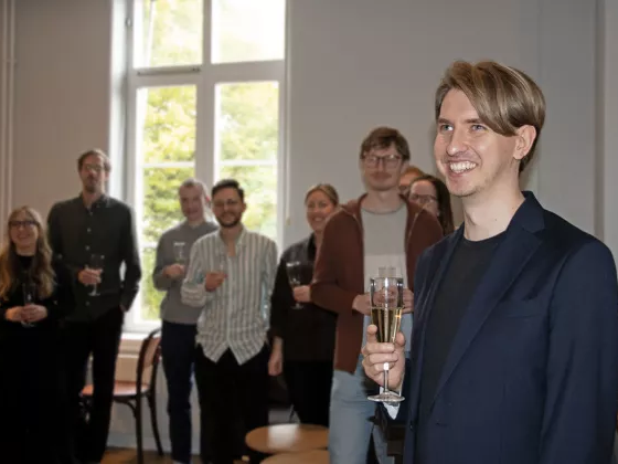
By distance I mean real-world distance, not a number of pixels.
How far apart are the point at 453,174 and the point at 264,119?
464 centimetres

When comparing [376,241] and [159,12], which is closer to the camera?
[376,241]

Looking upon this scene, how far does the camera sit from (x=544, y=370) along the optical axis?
128 centimetres

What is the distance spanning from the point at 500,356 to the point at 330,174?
13.2ft

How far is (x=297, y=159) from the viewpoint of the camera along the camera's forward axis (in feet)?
17.4

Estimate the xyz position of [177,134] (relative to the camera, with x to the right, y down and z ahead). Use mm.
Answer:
(-1014, -751, 6114)

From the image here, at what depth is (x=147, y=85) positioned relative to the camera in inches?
242

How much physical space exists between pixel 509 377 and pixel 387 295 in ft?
1.12

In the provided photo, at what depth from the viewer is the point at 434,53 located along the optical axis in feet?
16.6

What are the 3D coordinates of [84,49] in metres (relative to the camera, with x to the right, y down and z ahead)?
(-1.70, -1.39, 6.04)

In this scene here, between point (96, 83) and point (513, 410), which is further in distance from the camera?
point (96, 83)

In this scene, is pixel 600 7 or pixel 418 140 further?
pixel 418 140

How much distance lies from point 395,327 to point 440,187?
7.33ft

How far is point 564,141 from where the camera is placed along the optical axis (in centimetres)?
468

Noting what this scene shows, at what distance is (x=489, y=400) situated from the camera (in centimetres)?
129

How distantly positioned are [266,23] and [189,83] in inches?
29.2

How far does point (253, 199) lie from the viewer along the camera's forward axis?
5.91 meters

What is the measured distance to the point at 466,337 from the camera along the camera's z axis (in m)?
1.31

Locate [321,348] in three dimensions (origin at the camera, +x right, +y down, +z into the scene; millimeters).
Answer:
(67, 610, 4160)

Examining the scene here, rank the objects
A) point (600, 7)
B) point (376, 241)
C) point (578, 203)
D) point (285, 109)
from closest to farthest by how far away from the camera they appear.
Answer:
point (376, 241) < point (600, 7) < point (578, 203) < point (285, 109)

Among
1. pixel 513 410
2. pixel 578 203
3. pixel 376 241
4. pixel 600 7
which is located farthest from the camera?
pixel 578 203

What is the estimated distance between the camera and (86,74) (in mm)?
6034

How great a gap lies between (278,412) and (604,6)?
3.11m
